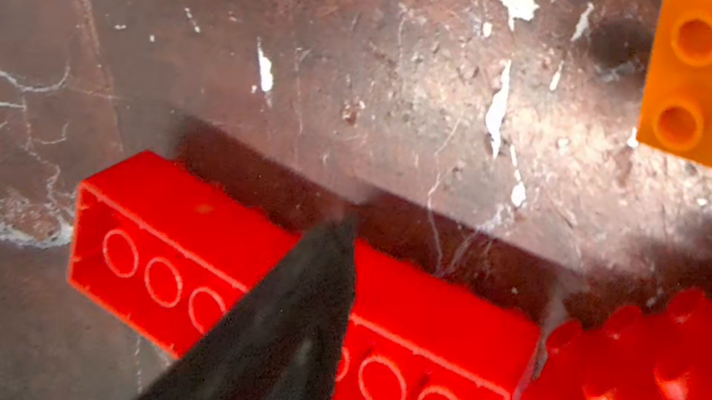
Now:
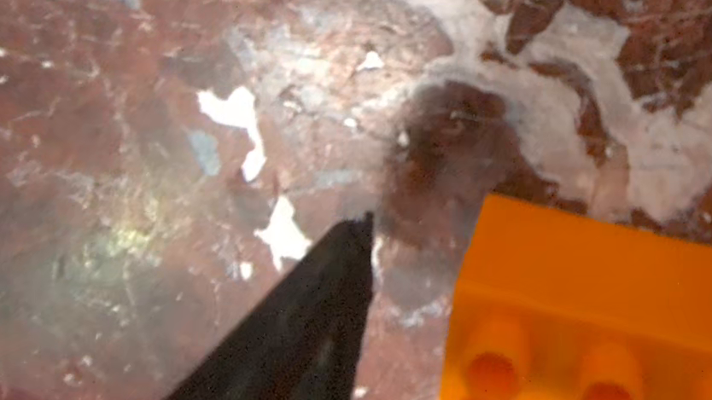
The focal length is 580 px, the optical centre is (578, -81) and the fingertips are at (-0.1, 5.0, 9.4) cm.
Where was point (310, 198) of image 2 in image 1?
out of view
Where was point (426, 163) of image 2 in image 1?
out of view
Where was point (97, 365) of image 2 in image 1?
[369, 109]
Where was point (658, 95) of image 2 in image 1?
out of view
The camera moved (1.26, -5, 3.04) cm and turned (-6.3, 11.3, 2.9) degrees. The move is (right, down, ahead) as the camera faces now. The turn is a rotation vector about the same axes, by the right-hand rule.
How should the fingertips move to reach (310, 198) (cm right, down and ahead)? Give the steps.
In image 1: out of view, so can't triangulate
Estimated depth ≈ 10.4 cm
Right of the camera ≈ -4.8 cm
Down from the camera ≈ 4.7 cm
Offset = (right, down, depth) - fingertips = (-4.8, 4.7, 10.4) - (-0.1, 5.0, 9.4) = (-4.7, -0.3, 1.0) cm
Is that point where the fingertips would close? maybe
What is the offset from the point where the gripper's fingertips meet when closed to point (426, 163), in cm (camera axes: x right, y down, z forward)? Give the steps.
In image 1: out of view, so can't triangulate
Estimated depth ≈ 10.0 cm
Right of the camera ≈ -2.6 cm
Down from the camera ≈ 3.9 cm
Offset = (right, down, depth) - fingertips = (-2.6, 3.9, 10.0) - (-0.1, 5.0, 9.4) = (-2.5, -1.1, 0.6) cm
Is that point where the fingertips would close? maybe
